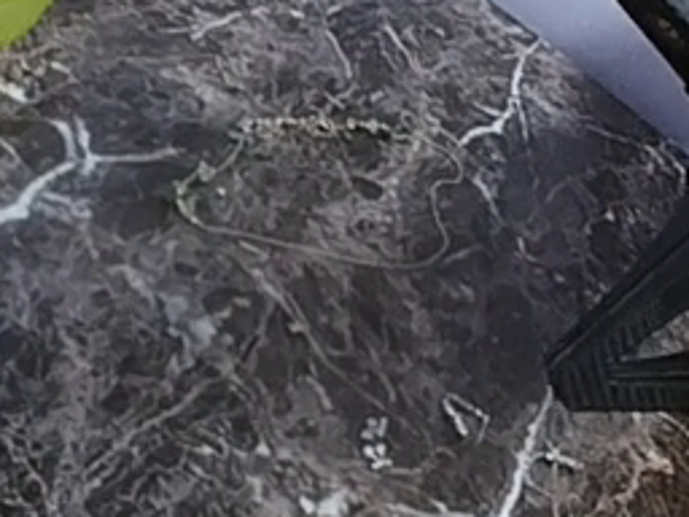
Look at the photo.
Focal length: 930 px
Of the two, the spot at (x=39, y=434) and the spot at (x=335, y=230), the farther is the spot at (x=335, y=230).
In the comparison between the spot at (x=203, y=356) and the spot at (x=628, y=477), the closer to the camera is the spot at (x=203, y=356).
Measured from the camera, the spot at (x=49, y=52) is 0.404 m away.
Seen from the camera, the spot at (x=321, y=82) lies at a depth of 0.483 m.
Going straight from the spot at (x=39, y=434) to the spot at (x=49, y=52) covers 0.200 m.
distance from the spot at (x=448, y=440) to the spot at (x=321, y=82) is roughly 0.215 m
